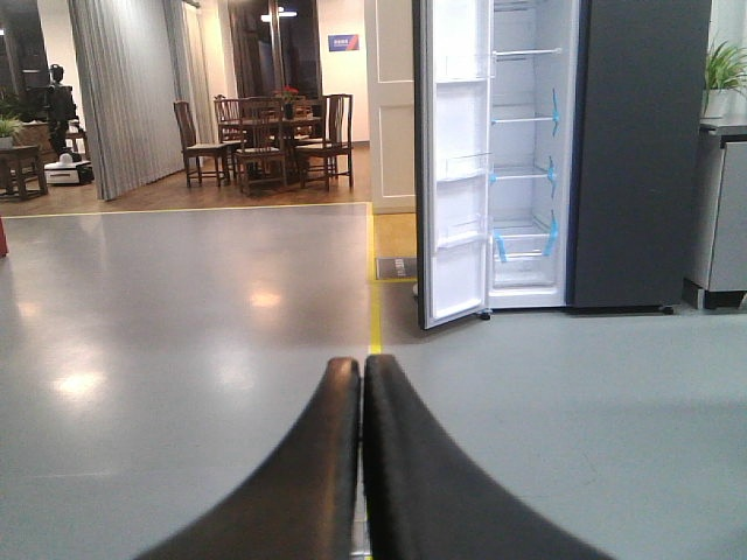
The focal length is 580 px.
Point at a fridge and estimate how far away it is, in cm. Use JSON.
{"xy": [636, 152], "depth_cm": 236.3}
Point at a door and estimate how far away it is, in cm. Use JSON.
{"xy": [455, 176], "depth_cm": 220.3}
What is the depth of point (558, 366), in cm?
208.5
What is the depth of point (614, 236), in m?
2.455
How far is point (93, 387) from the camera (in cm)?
212.7
